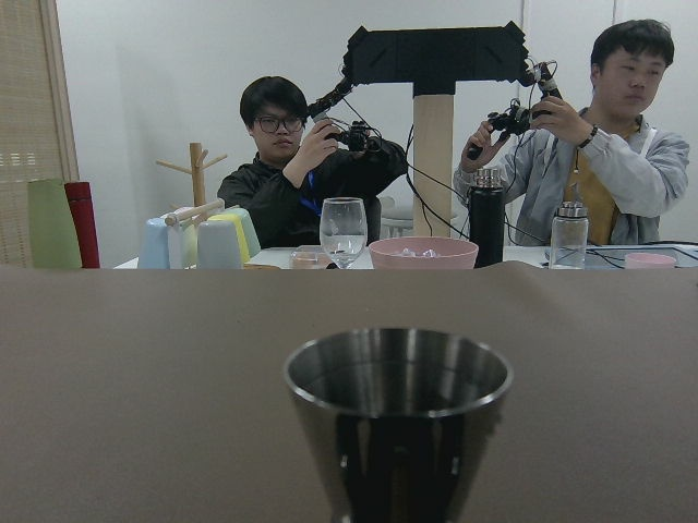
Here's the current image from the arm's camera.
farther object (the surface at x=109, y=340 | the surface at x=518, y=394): The surface at x=109, y=340.
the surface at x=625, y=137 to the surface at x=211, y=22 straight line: 192.2 cm.
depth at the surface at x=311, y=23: 242.5 cm.
